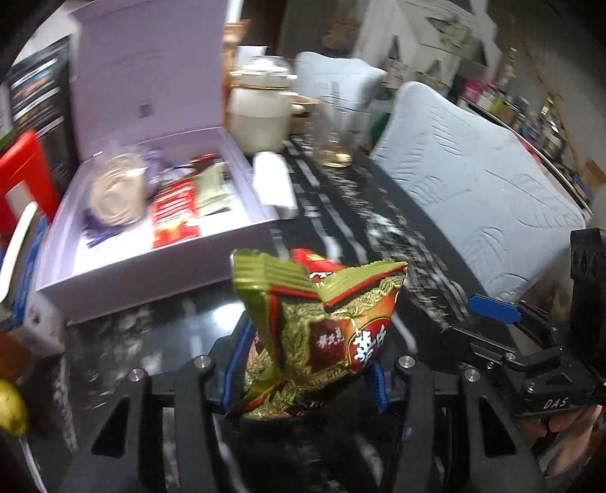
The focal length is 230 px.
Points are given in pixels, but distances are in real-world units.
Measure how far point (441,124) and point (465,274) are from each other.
It's about 0.29 m.

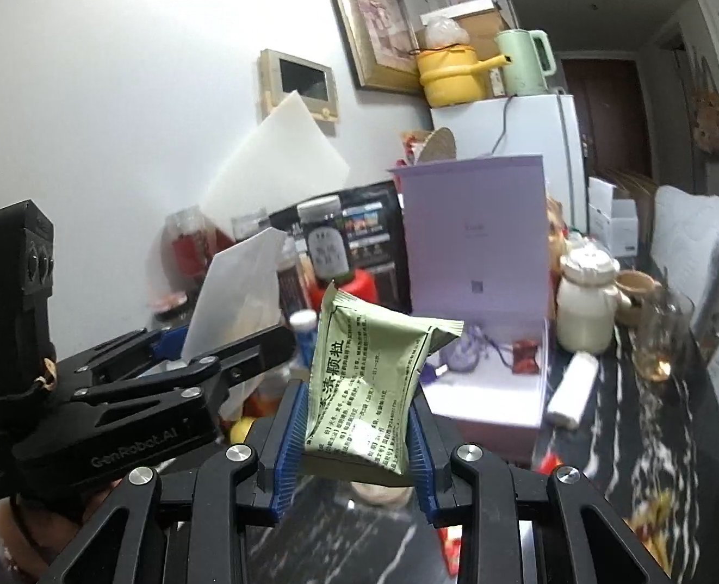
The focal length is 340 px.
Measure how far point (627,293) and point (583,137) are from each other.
It's about 3.53 m.

